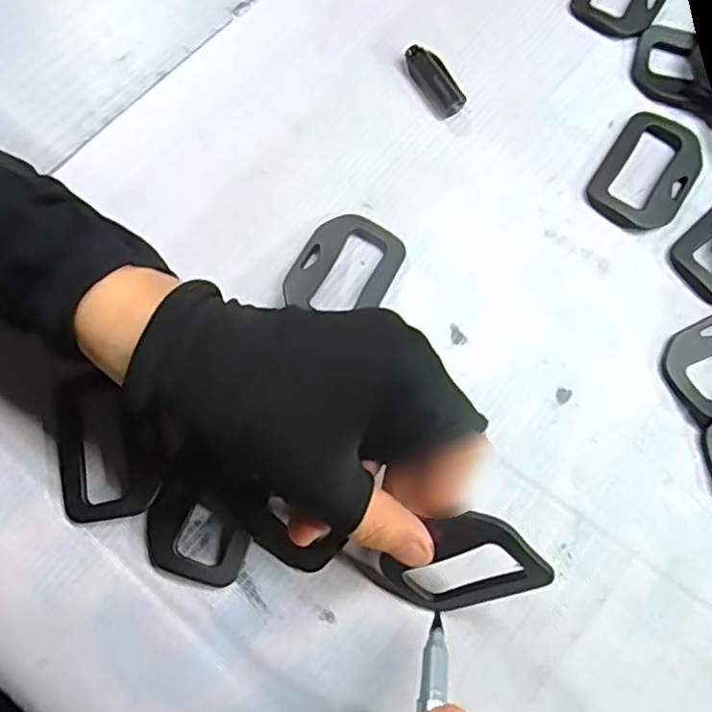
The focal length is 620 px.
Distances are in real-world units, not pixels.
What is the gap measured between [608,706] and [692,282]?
0.608 ft

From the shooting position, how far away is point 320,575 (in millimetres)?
252

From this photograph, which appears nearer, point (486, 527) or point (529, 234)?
point (486, 527)

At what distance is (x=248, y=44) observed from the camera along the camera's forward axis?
30.9cm

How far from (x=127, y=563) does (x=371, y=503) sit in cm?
11.0

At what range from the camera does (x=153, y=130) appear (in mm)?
293

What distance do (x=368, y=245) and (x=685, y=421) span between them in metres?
0.159

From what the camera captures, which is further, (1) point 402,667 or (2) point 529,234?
(2) point 529,234

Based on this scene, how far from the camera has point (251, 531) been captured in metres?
0.251

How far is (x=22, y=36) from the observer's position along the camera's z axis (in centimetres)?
29.6

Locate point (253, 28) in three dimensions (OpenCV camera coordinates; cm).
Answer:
(-5.3, -16.8, 31.2)

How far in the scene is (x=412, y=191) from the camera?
0.297 meters

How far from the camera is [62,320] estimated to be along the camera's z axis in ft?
0.641

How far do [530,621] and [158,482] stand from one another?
15.8 centimetres

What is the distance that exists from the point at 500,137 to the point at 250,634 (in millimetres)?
252

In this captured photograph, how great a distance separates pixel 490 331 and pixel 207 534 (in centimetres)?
15.0

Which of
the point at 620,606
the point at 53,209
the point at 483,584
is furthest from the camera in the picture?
the point at 620,606

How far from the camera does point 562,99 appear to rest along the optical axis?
0.317 metres

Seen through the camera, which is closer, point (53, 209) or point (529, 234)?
point (53, 209)

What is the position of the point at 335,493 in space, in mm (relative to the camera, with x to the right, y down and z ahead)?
(-7, 44, 203)

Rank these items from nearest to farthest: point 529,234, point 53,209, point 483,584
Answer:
point 53,209
point 483,584
point 529,234

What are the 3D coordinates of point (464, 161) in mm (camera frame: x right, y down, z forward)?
(53, -95, 304)

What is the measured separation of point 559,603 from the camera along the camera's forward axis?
10.05 inches
